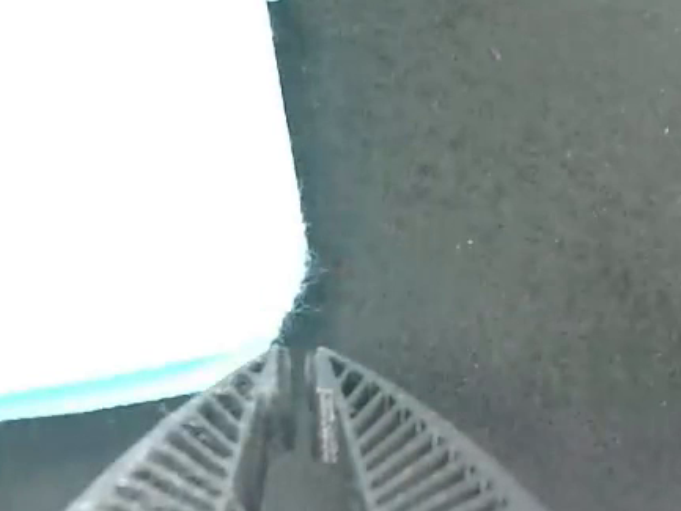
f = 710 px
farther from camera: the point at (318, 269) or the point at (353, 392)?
The point at (318, 269).
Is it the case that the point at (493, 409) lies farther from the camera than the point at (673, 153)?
Nope.
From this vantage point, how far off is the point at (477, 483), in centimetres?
9.6 centimetres.
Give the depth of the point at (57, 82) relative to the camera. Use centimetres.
18.6 centimetres.
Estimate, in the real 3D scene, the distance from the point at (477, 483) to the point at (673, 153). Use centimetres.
15.1 centimetres.
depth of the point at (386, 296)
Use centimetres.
18.6 centimetres.
